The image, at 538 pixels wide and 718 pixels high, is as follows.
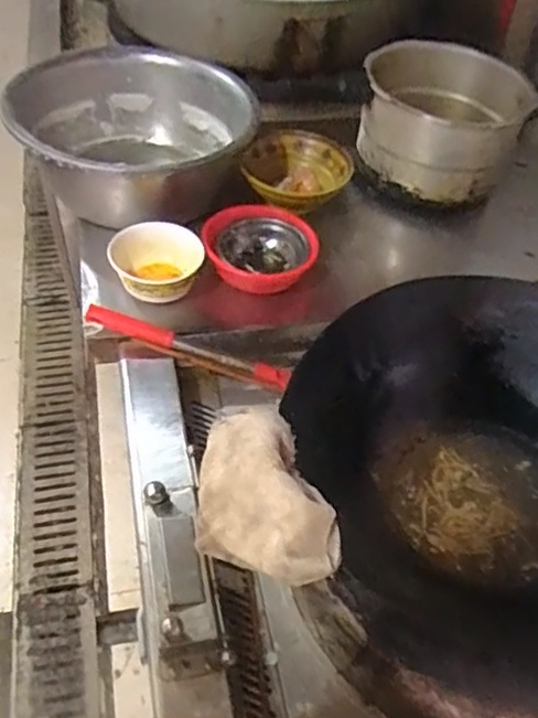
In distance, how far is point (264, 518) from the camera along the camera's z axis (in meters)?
0.594

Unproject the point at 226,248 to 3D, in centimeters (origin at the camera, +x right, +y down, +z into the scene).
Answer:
(-6.9, -17.8, 111.1)

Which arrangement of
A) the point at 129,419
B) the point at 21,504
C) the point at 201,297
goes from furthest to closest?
1. the point at 21,504
2. the point at 201,297
3. the point at 129,419

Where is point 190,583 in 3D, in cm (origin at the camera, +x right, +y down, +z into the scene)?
(-8.4, 23.9, 68.6)

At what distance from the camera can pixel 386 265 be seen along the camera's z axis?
3.984ft

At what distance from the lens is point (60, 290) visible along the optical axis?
6.846 feet

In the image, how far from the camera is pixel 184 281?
3.258 ft

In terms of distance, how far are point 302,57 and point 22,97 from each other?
2.001 ft

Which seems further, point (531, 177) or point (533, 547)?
point (531, 177)

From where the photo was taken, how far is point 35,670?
4.553 ft

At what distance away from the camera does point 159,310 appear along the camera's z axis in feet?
3.338

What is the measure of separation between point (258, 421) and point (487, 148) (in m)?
0.749

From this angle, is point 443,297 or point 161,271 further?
point 161,271

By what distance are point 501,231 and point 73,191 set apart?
721mm

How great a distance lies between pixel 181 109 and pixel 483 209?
568 millimetres

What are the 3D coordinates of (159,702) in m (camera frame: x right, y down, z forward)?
(-0.110, 0.342, 0.630)

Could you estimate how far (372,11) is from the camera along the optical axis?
1.494 m

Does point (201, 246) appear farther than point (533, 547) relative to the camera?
Yes

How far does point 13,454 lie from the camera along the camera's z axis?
1.718 m

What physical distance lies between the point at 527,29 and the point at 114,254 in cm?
94.7

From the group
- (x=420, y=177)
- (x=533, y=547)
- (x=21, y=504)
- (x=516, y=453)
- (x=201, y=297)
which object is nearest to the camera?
(x=533, y=547)

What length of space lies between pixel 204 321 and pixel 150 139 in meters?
0.435

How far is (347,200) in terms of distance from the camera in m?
1.219
